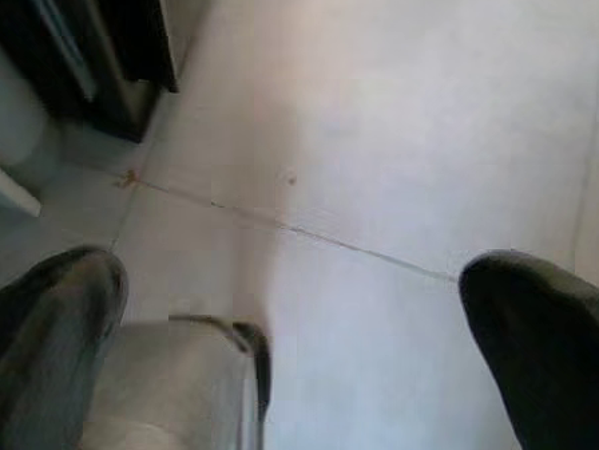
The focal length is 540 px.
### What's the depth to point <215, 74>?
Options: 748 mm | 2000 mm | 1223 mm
748 mm

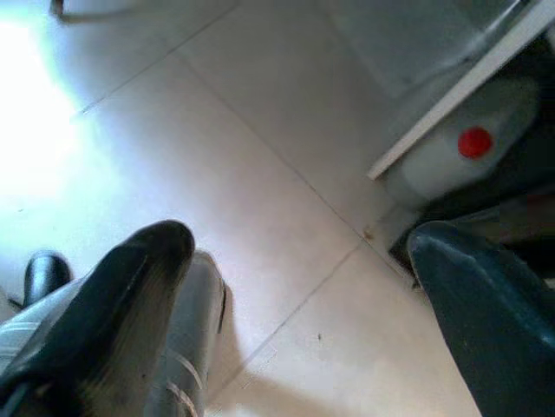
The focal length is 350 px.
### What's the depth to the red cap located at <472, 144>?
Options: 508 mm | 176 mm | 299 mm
508 mm

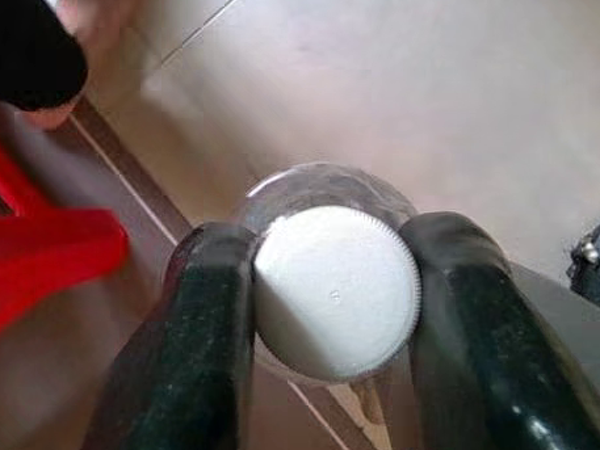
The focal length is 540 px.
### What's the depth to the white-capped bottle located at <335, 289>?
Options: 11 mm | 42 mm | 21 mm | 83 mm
83 mm

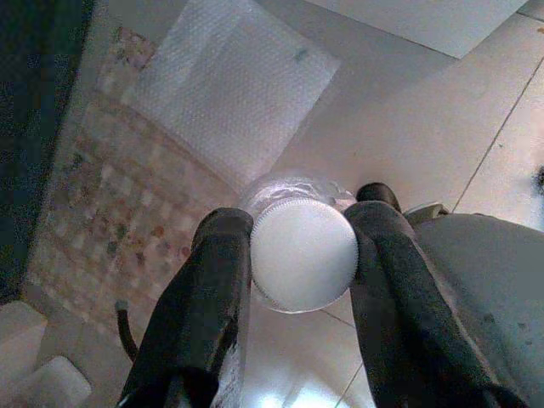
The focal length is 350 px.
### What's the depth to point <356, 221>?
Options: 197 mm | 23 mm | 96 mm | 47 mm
96 mm

